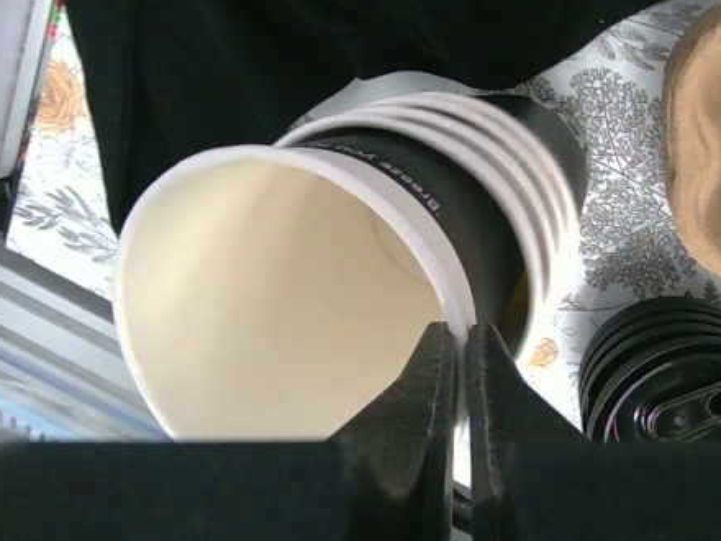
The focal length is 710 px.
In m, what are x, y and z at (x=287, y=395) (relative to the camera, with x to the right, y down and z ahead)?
(-0.018, 0.032, 0.190)

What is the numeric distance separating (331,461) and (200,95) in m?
0.327

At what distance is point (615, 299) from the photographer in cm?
34.0

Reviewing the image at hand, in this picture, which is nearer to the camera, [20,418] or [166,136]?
[166,136]

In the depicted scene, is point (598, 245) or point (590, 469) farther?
point (598, 245)

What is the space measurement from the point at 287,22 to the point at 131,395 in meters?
0.254

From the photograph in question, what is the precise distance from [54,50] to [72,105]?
0.093ft

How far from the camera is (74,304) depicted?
0.443 metres

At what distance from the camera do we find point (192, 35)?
331mm

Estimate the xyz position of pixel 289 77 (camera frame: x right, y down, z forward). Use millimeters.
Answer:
(-31, -87, 323)

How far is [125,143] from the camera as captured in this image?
1.156 feet

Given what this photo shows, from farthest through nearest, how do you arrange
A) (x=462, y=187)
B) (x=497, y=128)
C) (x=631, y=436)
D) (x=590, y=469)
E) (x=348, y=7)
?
(x=631, y=436) → (x=348, y=7) → (x=497, y=128) → (x=462, y=187) → (x=590, y=469)

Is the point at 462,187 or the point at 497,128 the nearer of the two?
the point at 462,187

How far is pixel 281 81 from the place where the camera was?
1.063ft

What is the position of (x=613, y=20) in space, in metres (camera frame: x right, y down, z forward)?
(0.108, -0.108, 0.285)

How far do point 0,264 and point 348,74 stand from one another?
0.831 ft

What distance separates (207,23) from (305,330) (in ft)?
0.611

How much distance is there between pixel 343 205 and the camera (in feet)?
0.668

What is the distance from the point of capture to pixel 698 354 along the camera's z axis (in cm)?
27.4

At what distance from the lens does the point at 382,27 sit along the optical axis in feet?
0.915

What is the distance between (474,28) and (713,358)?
0.547 feet

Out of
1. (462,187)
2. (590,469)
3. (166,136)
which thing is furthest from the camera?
(166,136)

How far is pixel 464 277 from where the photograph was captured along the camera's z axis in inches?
5.54
